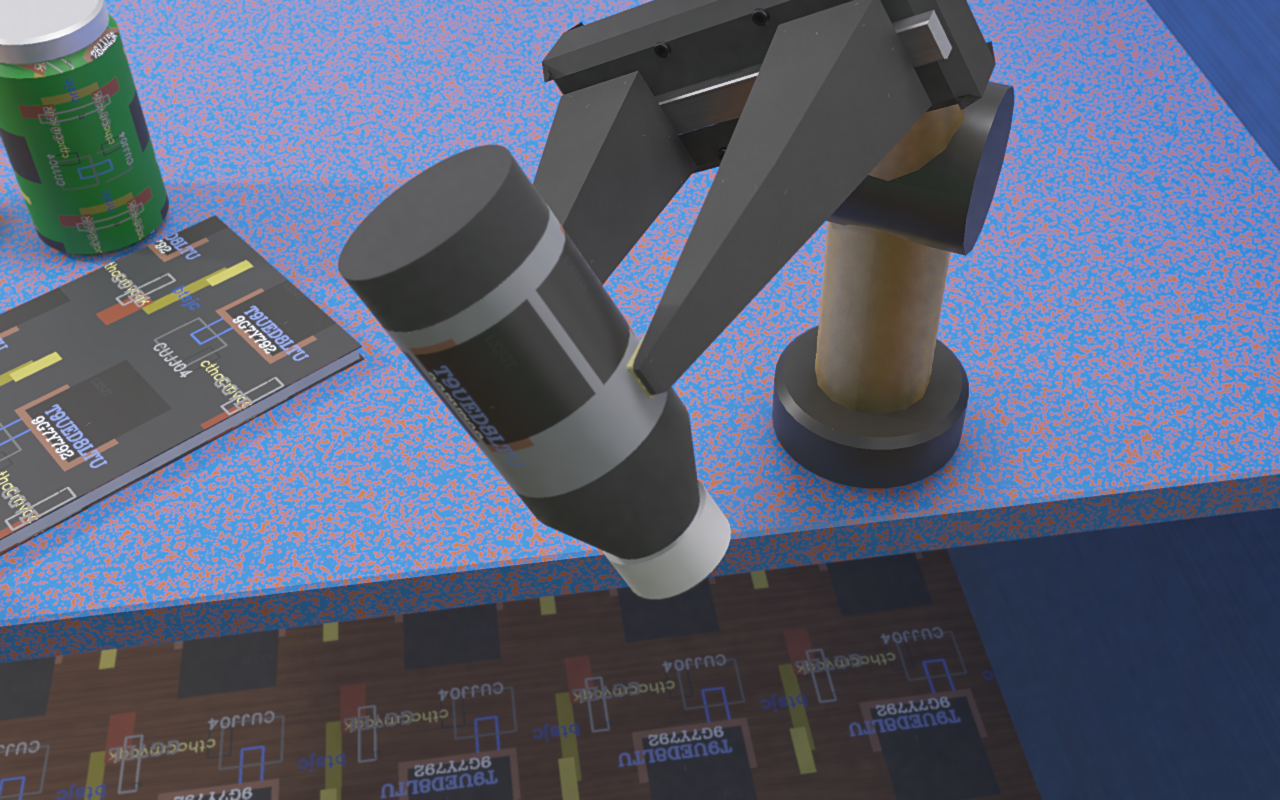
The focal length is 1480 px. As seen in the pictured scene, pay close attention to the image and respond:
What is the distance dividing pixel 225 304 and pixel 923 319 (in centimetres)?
38.4

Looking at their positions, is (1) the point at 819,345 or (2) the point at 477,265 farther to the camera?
(1) the point at 819,345

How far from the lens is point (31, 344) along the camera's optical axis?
792 millimetres

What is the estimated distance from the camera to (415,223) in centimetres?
31.6

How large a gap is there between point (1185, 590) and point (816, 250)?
0.447m

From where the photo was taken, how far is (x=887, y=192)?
1.995 ft

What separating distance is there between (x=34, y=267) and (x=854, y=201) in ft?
1.640

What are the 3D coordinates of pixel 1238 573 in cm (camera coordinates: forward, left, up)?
(100.9, -40.8, -11.8)

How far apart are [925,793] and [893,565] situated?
0.962ft

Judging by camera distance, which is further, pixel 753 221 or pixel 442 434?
pixel 442 434

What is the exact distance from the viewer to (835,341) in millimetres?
689

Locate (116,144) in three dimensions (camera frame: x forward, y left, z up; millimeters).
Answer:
(821, 290, 142)

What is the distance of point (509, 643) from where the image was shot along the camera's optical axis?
1.616 metres

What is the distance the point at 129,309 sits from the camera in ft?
2.662

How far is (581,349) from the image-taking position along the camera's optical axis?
321mm

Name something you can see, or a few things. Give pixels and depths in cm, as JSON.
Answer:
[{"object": "bottle", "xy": [537, 365], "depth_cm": 31.7}]

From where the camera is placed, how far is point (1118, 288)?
0.824m

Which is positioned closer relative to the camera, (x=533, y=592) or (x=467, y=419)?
(x=467, y=419)
